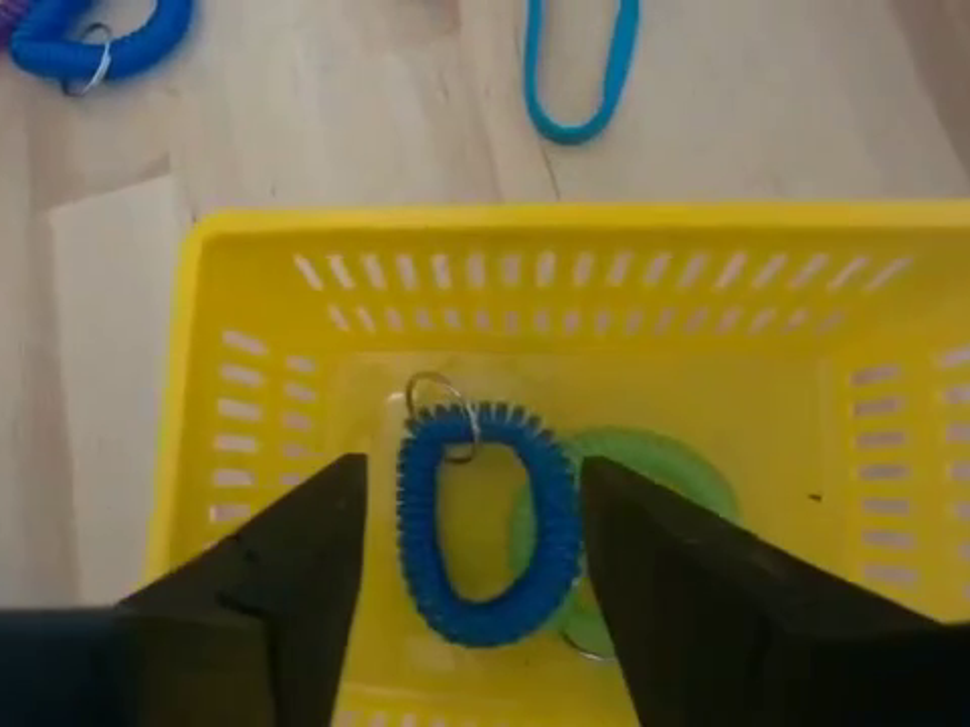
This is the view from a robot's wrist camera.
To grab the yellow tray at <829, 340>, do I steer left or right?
Pretty sure it's right.
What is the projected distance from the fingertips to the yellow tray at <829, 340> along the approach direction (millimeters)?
45 mm more.
